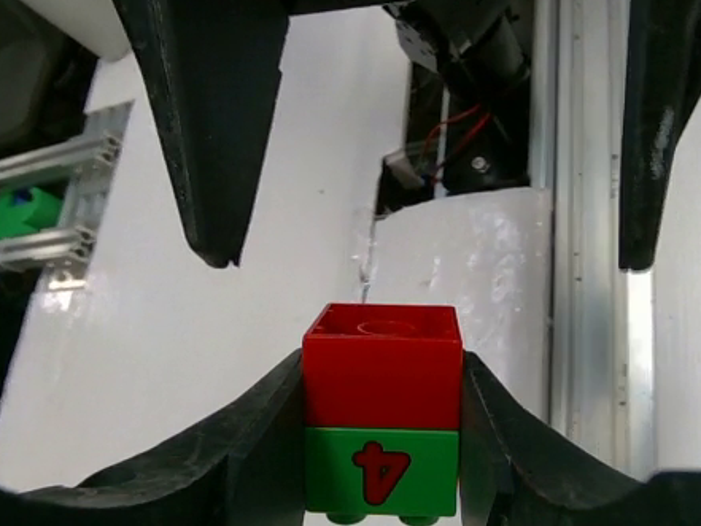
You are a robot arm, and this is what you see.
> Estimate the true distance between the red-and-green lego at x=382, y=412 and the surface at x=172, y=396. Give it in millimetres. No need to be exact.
roughly 488 millimeters
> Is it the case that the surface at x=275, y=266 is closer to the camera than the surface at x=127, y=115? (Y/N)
Y
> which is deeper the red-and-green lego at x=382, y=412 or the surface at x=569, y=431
Looks like the surface at x=569, y=431.
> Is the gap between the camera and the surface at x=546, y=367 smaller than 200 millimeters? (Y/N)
N
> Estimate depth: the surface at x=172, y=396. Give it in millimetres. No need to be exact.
I'd say 574 millimeters.
